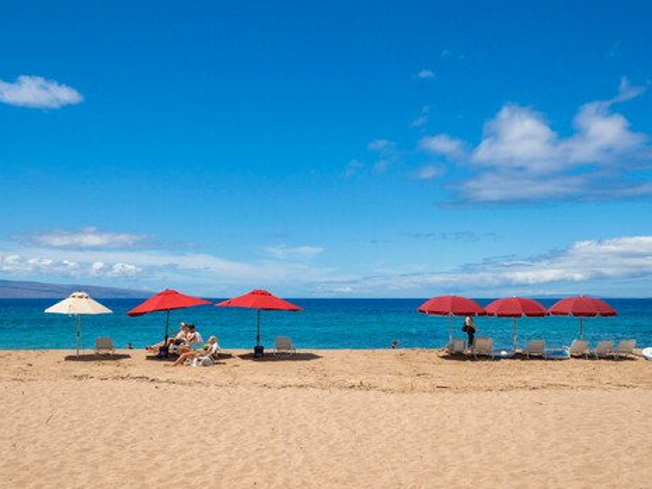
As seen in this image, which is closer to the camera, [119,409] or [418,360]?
[119,409]

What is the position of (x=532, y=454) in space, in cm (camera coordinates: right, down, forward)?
(308, 317, 783)

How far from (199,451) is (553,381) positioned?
10756 mm

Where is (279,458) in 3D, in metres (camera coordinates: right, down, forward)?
(-0.69, 3.16, 7.42)

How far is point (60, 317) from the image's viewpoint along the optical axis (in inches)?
2318

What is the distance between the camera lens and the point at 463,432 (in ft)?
29.5

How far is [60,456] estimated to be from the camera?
23.6 ft

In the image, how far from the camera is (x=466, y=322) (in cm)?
1979

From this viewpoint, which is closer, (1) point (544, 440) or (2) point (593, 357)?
(1) point (544, 440)

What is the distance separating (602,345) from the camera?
19.7 metres

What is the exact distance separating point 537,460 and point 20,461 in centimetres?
742

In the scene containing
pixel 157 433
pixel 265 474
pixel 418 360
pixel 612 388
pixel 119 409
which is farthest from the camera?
pixel 418 360

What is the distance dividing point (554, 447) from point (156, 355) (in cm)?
1377

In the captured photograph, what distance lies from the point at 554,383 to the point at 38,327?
137 ft

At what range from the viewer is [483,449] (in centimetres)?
806

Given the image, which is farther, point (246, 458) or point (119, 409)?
point (119, 409)

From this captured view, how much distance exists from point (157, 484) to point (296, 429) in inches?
121

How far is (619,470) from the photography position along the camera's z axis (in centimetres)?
722

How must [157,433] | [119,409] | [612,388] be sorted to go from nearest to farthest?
1. [157,433]
2. [119,409]
3. [612,388]

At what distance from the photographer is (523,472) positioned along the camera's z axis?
7061 mm

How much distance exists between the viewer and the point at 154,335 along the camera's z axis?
3801 centimetres

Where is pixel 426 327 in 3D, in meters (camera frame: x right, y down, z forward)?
(9.71, 8.10, 50.28)

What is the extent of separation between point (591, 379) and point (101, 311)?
15255 mm
